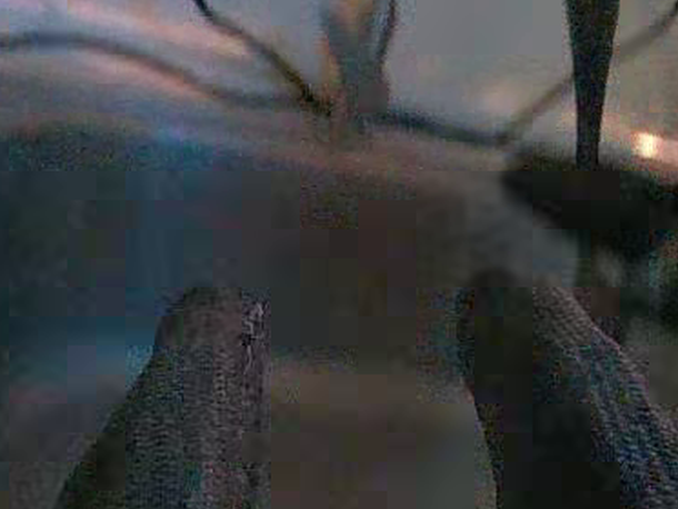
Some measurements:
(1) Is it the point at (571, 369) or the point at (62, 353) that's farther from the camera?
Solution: the point at (62, 353)
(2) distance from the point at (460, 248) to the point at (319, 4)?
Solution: about 198 mm
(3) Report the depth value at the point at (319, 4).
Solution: about 507 mm
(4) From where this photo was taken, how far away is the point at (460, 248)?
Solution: about 523 mm
